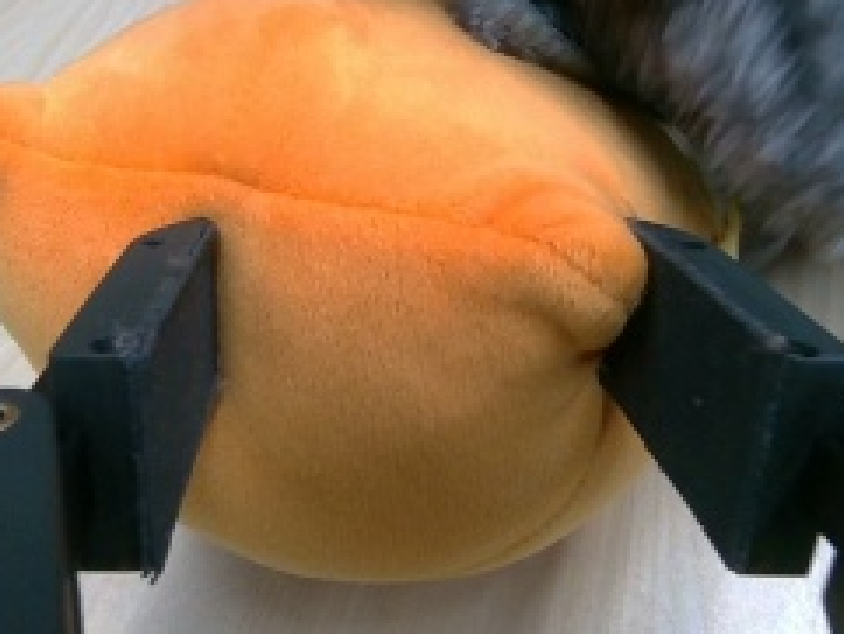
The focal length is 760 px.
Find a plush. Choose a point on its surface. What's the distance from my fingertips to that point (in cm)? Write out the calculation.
Where the fingertips would meet: at (411, 275), depth ≈ 11.4 cm
Plush: at (376, 260), depth ≈ 8.6 cm
Forward = object depth − fingertip depth = 8.6 − 11.4 = -2.8 cm
Right of the fingertips ≈ -0.6 cm
Down from the fingertips ≈ -0.3 cm
Distance = √(forward² + right² + down²) = √((-2.8)² + (-0.6)² + (-0.3)²) = 2.9 cm
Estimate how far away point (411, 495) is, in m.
0.092
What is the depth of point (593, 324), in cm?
8.5
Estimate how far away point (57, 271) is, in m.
0.099
